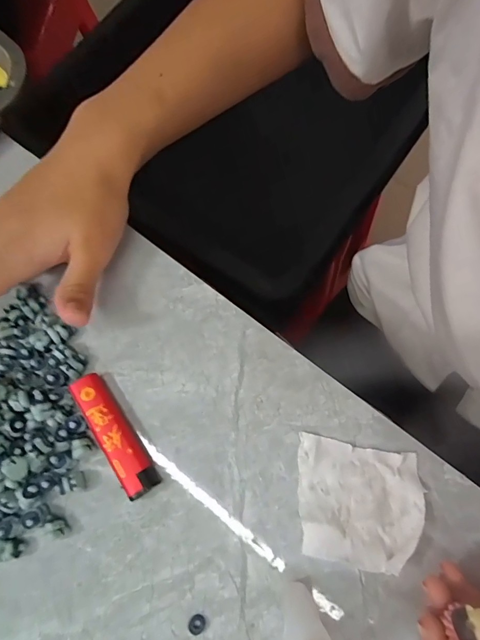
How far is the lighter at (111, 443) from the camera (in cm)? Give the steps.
Edges: (81, 376), (147, 491)
True span: about 7.7 cm
Span in the image = sqrt((147 - 81)^2 + (491 - 376)^2) = 133 px
Focal length: about 380 px
Depth = focal length * true span / span in the image = 380 * 7.7 / 133 = 22.0 cm
